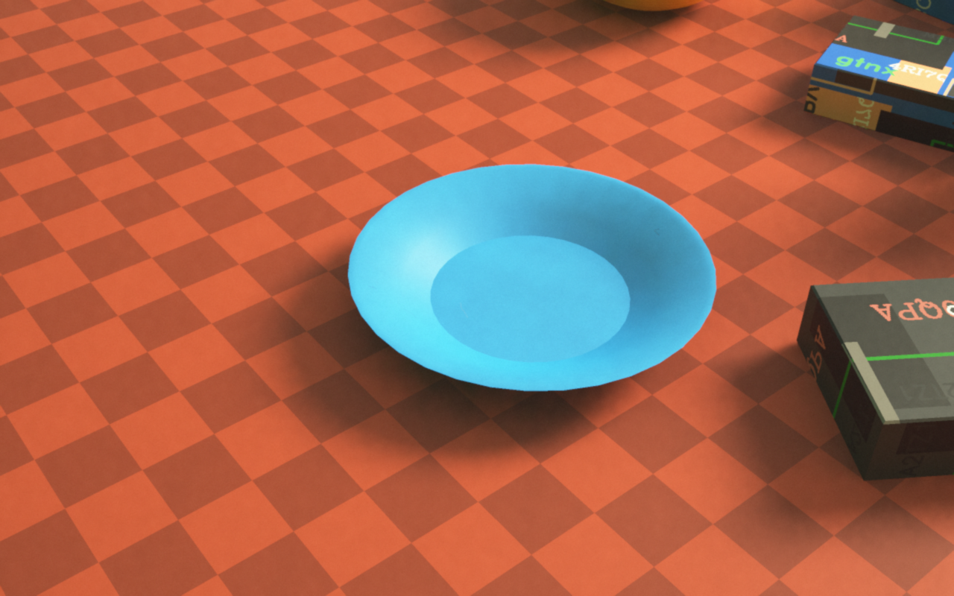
(1) What's the camera's distance to the plate located at [532, 277]? Answer in a sentence.
Solution: From the viewpoint of this photo, the plate located at [532, 277] is 452 millimeters away.
(2) Quick one: depth of the surface at [942, 273]? Tell me briefly.
Solution: The depth of the surface at [942, 273] is 462 millimeters.
(3) The surface at [609, 313] or the surface at [53, 2], which one's closer? Answer in a sentence.
Solution: Between the surface at [53, 2] and the surface at [609, 313], the one closer to the camera is the surface at [609, 313].
(4) Compare the surface at [947, 511] with the surface at [688, 246]: which one is closer to the camera? Answer in a sentence.
Solution: Comparing the surface at [947, 511] with the surface at [688, 246], the nearer to the camera is the surface at [947, 511].
(5) Please report the distance between the lens and the surface at [415, 236]. Use a full sentence.
Solution: The distance from the camera to the surface at [415, 236] comes out to 460 millimeters.
(6) Estimate how far the plate located at [532, 277] lies from the surface at [942, 273] in the physical scene. Answer in a sentence.
Solution: Taking depth into account, the surface at [942, 273] and the plate located at [532, 277] are 177 millimeters apart.
